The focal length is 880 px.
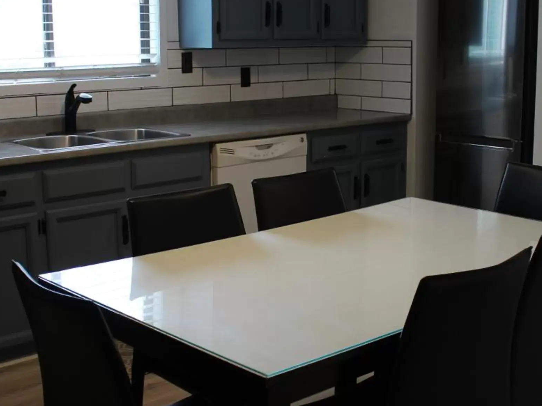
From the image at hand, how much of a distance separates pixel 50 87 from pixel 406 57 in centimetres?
207

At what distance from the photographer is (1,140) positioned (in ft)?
13.5

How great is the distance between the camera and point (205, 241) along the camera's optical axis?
2848mm

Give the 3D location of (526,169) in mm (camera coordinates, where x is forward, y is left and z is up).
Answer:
(3217, -951, 124)

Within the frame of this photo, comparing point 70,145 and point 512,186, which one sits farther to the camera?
point 70,145

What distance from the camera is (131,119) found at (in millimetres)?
4605

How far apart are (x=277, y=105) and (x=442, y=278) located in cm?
355

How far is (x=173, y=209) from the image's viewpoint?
9.11 ft

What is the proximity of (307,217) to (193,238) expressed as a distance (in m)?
0.51

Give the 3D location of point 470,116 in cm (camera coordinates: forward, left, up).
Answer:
(494, -114, 50)

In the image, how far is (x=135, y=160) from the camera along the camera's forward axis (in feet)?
13.0

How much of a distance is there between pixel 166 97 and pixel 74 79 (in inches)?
21.1

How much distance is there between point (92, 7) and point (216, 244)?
2.25 meters

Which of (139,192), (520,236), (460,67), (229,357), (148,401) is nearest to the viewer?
(229,357)

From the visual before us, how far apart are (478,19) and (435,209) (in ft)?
6.55

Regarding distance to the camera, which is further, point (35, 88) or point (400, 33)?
point (400, 33)

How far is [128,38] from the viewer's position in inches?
184

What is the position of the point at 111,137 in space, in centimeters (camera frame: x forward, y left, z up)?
(439, 78, 33)

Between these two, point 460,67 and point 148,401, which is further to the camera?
point 460,67

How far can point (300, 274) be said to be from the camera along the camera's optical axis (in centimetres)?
238

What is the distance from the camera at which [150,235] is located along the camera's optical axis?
2.71 m

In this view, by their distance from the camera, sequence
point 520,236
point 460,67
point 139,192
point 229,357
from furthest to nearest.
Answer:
point 460,67, point 139,192, point 520,236, point 229,357

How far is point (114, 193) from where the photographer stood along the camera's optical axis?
3910 mm
